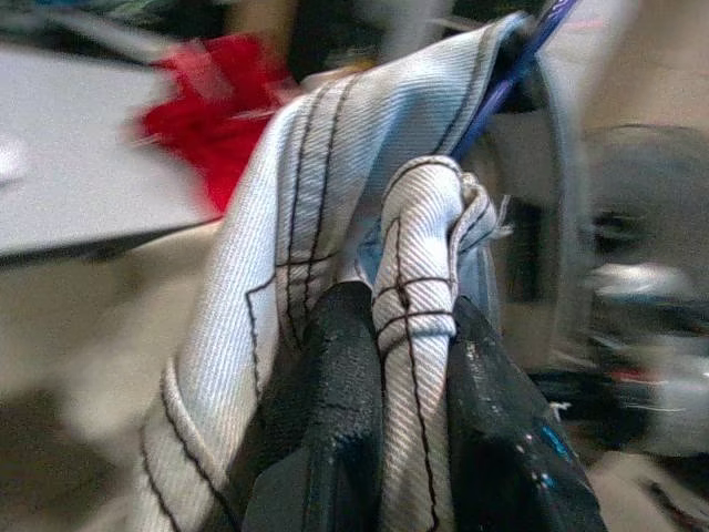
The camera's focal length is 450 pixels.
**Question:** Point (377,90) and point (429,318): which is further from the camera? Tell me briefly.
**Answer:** Point (377,90), by depth.

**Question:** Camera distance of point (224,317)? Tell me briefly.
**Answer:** Depth: 3.2 inches.

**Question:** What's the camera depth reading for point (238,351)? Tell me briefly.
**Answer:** Around 3.2 inches.

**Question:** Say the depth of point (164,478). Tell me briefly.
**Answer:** Roughly 2.9 inches.

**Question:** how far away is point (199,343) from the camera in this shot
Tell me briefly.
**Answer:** Close to 3.1 inches.

